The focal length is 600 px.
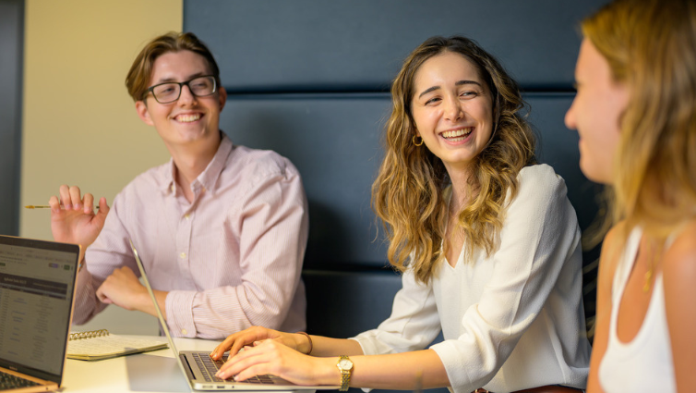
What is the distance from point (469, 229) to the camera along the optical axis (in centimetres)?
124

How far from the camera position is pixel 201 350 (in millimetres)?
1273

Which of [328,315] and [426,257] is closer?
[426,257]

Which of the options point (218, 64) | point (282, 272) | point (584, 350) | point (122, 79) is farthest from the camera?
point (122, 79)

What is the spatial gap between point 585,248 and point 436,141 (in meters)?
0.56

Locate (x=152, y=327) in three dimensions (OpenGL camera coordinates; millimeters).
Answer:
(-726, -487, -2250)

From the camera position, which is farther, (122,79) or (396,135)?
(122,79)

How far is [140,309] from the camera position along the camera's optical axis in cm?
155

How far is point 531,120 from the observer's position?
1649mm

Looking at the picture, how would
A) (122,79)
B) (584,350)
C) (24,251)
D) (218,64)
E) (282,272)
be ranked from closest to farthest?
(24,251) < (584,350) < (282,272) < (218,64) < (122,79)

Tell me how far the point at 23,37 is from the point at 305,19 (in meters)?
1.16

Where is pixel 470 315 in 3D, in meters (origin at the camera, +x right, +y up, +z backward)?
(0.22, -0.22, -1.11)

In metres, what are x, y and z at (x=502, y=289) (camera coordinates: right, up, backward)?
(0.28, -0.17, -1.10)

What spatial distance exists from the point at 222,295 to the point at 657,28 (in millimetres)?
1136

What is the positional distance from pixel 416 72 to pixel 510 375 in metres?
0.69

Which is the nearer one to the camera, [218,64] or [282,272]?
[282,272]

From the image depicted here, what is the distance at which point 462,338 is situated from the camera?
1.09 m

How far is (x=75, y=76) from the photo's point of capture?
2.21m

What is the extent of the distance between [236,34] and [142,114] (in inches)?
14.5

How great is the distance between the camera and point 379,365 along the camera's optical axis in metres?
1.05

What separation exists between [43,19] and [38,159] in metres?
0.51

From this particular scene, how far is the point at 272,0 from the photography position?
1.81 m

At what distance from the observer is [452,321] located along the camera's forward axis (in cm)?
134
